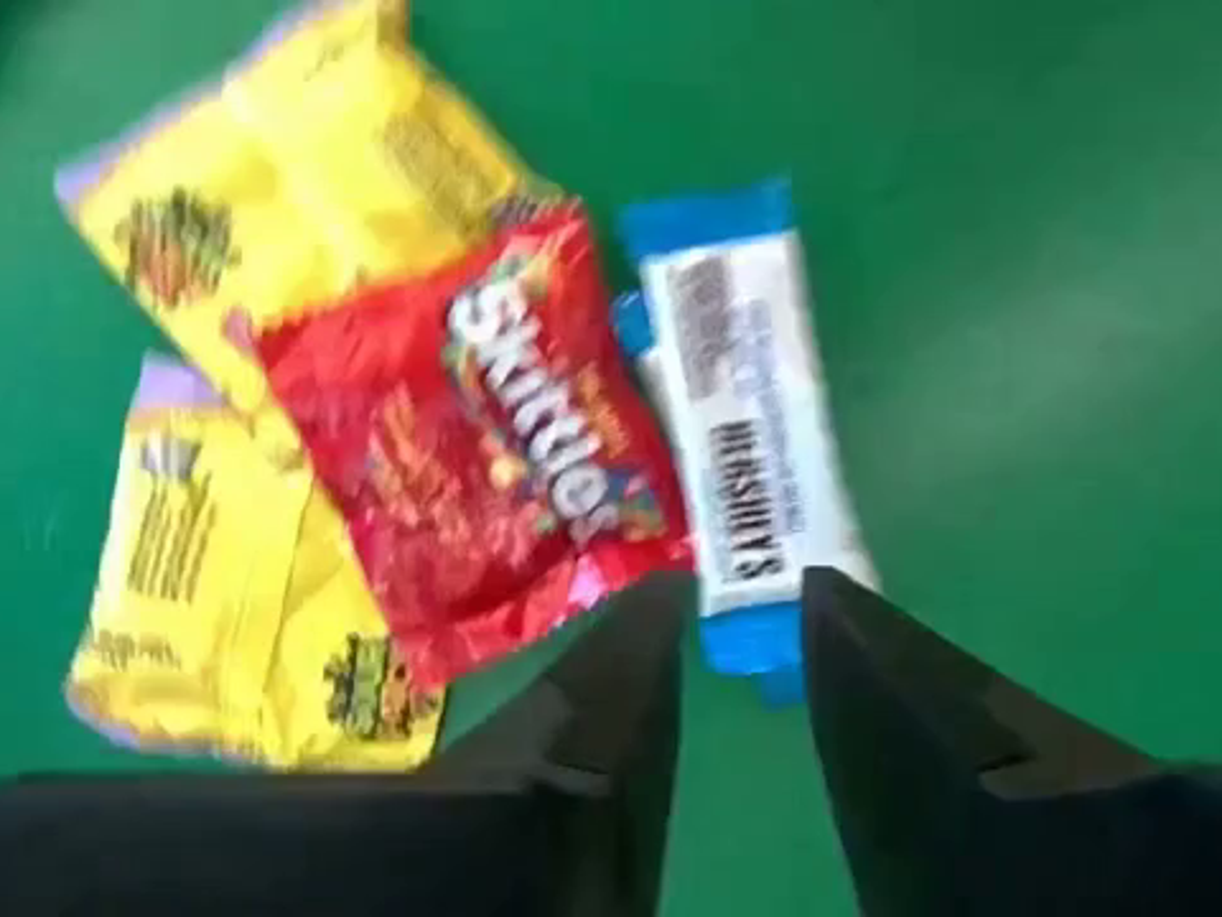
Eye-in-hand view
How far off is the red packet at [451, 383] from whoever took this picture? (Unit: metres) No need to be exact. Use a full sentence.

The camera sees the red packet at [451, 383] at a depth of 0.17 metres.

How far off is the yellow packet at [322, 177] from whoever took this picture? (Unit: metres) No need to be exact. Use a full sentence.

The camera sees the yellow packet at [322, 177] at a depth of 0.17 metres.

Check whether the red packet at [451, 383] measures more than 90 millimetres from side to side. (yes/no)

No

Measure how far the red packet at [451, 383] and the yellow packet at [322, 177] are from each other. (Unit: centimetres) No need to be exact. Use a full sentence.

Measured point to point, the red packet at [451, 383] and the yellow packet at [322, 177] are 5 centimetres apart.

